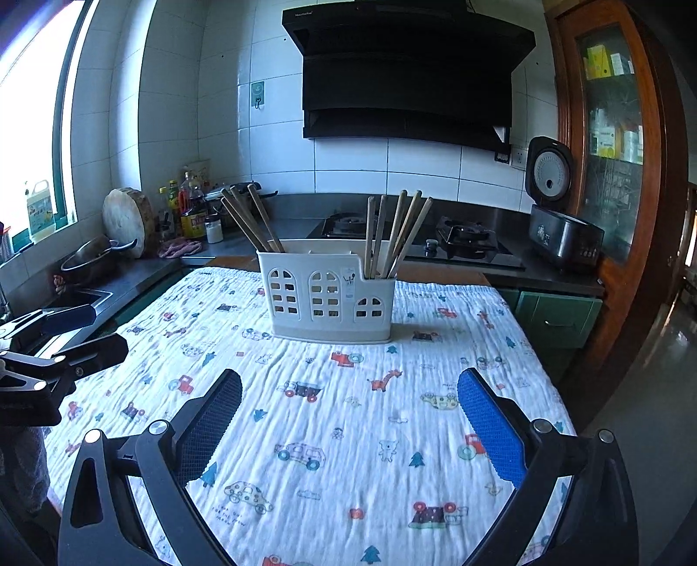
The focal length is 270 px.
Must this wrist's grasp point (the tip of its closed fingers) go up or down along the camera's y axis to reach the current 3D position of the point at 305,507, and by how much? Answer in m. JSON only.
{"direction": "down", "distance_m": 0.155}

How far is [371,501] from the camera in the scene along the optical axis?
7.59 inches

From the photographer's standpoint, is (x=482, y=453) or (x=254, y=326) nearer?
(x=482, y=453)

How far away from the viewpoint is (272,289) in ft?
1.245

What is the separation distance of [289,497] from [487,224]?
4.124ft

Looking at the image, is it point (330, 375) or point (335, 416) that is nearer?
point (335, 416)

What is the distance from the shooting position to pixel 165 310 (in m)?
0.487

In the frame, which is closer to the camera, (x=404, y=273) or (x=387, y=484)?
(x=387, y=484)

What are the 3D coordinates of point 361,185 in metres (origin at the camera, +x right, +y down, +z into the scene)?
(0.064, -0.501, 1.138)

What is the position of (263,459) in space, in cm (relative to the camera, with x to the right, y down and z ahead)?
(-8.6, 16.7, 22.8)

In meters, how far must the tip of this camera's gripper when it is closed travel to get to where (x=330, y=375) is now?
0.225

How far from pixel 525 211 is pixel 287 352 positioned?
125.7 centimetres

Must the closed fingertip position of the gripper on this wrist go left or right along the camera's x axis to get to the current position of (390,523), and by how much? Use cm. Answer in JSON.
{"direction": "right", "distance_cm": 3.7}

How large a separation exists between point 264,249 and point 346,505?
1.085 ft

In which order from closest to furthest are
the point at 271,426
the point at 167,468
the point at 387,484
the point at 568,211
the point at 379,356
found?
the point at 167,468
the point at 387,484
the point at 271,426
the point at 379,356
the point at 568,211

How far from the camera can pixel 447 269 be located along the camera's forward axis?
67.2 cm

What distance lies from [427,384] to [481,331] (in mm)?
176

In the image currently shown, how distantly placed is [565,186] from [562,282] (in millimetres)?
527

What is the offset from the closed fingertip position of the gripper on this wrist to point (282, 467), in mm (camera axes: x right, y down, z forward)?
(-66, 134, 94)

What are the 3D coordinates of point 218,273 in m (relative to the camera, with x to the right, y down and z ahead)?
(-0.338, -0.060, 0.643)

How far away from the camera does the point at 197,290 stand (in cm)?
56.3

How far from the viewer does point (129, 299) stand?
0.611 metres

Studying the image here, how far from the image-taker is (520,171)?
96.1 cm

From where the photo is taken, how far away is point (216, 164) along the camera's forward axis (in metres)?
1.159

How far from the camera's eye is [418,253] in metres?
0.808

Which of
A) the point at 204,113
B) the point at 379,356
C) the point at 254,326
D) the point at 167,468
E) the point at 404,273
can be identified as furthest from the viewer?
the point at 204,113

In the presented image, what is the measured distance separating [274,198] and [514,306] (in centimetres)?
110.9
